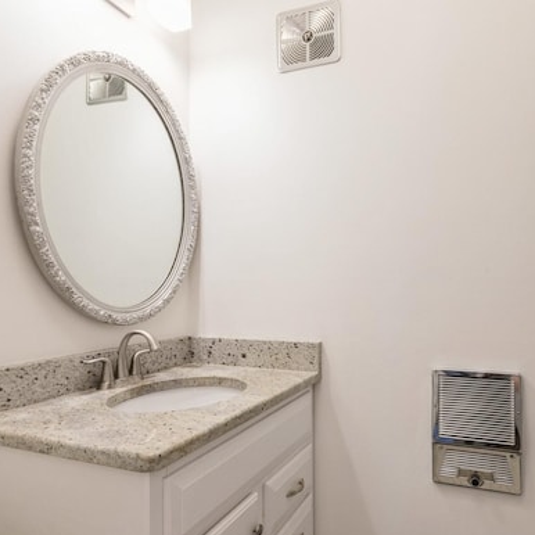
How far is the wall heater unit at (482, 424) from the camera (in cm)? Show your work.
Edge pixels: (477, 372), (477, 489)
Actual span ~ 36.0 cm
Span in pixels = 489 - 372 = 117 px
Focal length ~ 410 px
Distance from the camera = focal length * actual span / span in pixels = 410 * 36.0 / 117 = 126.2 cm
